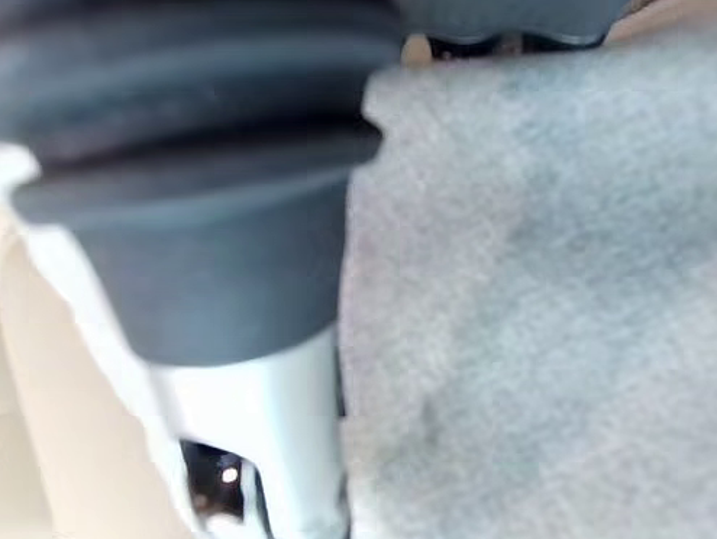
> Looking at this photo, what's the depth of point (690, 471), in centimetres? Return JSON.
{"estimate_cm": 8.0}
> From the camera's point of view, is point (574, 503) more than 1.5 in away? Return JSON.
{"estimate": true}
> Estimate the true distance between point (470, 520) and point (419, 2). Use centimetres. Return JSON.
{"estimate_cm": 9.6}
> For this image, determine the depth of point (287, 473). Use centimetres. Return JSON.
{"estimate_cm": 8.0}
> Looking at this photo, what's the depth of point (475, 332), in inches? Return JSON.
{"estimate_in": 3.8}
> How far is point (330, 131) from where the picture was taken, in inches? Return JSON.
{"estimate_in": 2.5}
